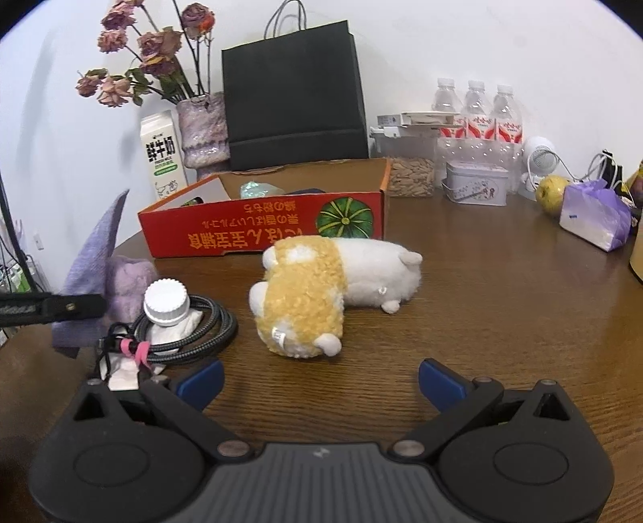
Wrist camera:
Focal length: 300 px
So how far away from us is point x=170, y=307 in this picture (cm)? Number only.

21.3

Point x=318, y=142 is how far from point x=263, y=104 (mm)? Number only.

126

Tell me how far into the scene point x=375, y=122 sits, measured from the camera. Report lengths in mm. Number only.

521

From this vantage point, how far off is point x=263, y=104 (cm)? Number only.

45.0

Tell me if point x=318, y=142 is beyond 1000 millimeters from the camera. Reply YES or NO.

NO

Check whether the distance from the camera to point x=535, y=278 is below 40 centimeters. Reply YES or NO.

YES

